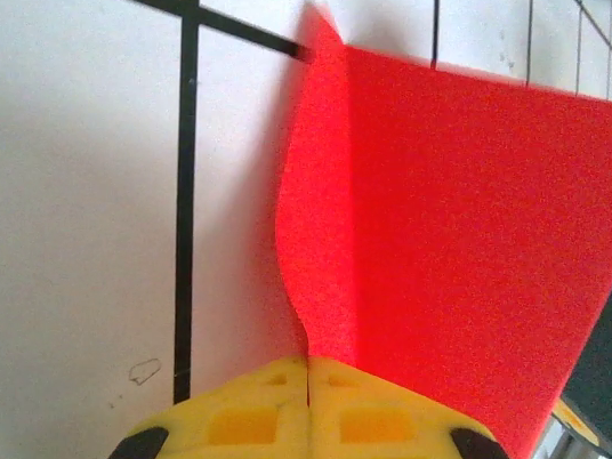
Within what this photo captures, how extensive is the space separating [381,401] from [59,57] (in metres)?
0.076

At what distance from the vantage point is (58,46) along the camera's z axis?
0.231 ft

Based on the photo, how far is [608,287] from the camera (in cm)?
10.8

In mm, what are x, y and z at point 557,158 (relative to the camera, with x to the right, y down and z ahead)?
(61, -17, 109)

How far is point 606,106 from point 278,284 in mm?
87

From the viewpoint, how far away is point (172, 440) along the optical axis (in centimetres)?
6.2

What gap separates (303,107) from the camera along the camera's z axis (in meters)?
0.112

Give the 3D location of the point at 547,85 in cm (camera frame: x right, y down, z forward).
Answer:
(13.8, -8.2, 25.6)

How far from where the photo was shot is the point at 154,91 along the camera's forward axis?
8.3 centimetres

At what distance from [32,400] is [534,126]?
0.390ft

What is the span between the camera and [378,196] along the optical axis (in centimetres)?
12.5

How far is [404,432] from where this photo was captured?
0.230 feet

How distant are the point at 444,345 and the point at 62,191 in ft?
0.318

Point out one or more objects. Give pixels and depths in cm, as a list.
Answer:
- red wing (458, 214): 11.8 cm

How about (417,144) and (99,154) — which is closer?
(99,154)

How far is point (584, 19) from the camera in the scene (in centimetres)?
30.6

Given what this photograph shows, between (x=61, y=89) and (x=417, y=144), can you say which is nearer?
(x=61, y=89)

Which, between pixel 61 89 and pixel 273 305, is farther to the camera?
pixel 273 305
